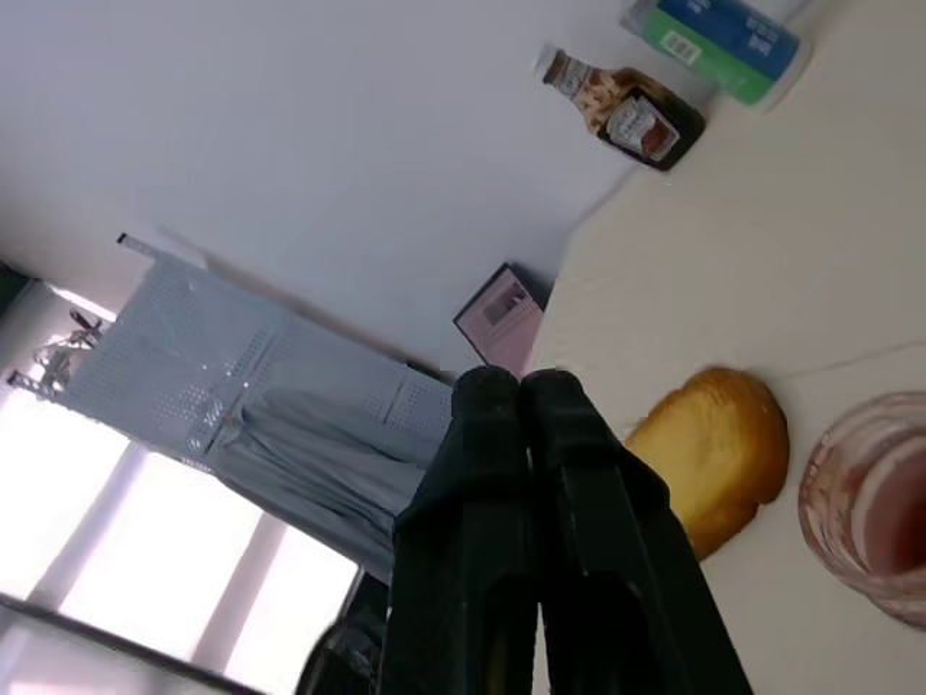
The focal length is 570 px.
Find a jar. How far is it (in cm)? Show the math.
Position in the image: (863, 485)
Edges: (862, 404), (862, 594)
Size in the image = 594 - 404 = 190 px
True size ~ 5.0 cm
Distance from the camera = focal length * true size / size in the image = 570 * 5.0 / 190 = 15.0 cm
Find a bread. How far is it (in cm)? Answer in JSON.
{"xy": [715, 437], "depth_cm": 30.5}
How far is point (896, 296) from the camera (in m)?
0.26
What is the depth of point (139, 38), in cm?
85.7
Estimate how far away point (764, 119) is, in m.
0.47
